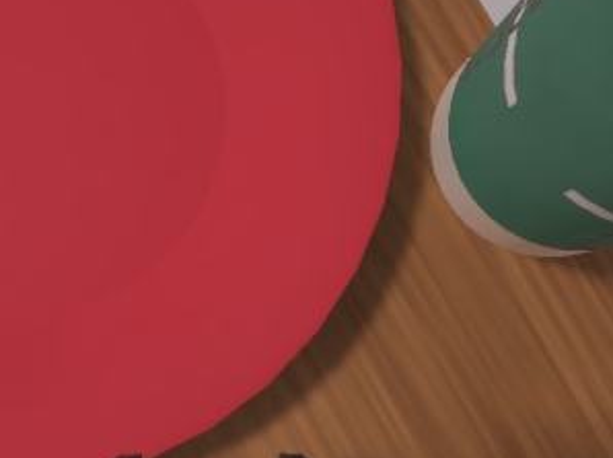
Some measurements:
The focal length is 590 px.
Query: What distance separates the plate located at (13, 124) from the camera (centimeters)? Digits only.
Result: 17.5
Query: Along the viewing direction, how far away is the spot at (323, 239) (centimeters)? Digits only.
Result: 16.5
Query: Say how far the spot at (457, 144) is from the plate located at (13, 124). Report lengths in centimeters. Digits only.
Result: 13.1
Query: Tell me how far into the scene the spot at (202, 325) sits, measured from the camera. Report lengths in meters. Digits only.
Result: 0.163
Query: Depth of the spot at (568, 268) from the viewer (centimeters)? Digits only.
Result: 19.3
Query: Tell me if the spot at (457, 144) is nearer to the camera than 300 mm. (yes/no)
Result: Yes
